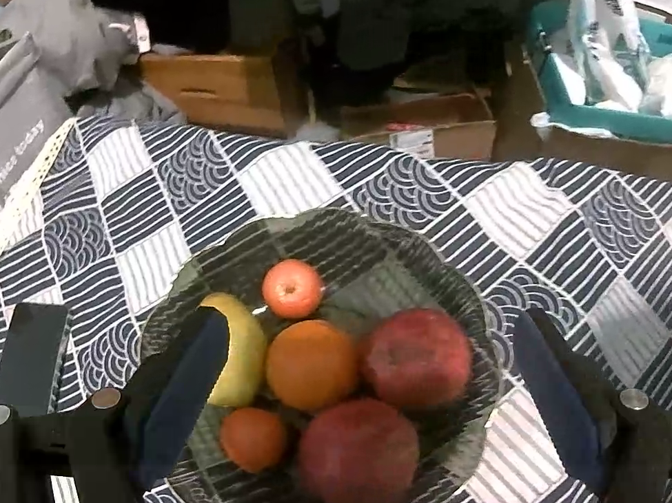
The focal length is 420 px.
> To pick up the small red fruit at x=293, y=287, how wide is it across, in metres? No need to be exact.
Roughly 0.04 metres.
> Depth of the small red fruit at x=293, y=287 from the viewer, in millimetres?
Roughly 296 millimetres.
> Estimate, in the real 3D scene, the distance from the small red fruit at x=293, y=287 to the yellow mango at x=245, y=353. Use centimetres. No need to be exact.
Roughly 6 centimetres.
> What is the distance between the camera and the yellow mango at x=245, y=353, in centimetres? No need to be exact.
Roughly 26 centimetres.
